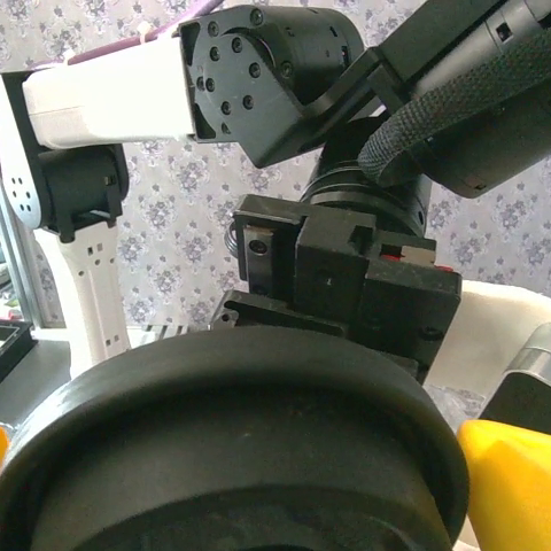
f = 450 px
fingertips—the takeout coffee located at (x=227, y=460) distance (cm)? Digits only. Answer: 3.1
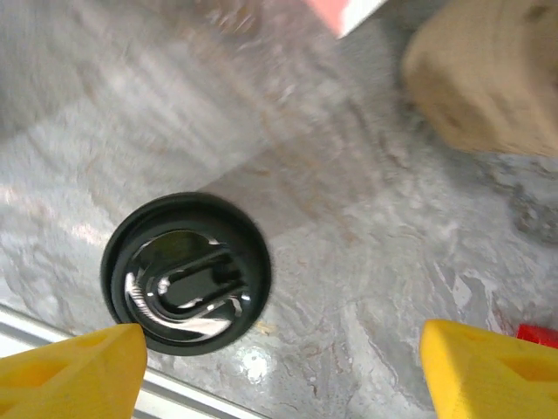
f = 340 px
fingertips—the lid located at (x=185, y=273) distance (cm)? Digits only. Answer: 8.5
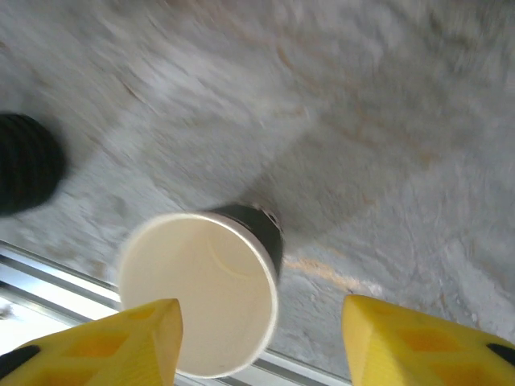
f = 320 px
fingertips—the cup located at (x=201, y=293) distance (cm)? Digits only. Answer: 13.5
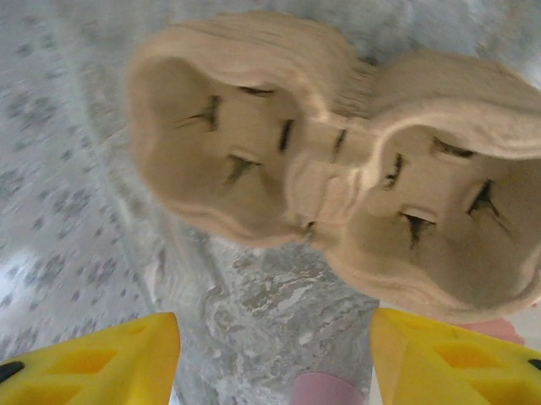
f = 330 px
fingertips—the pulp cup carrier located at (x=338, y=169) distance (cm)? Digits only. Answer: 7.6
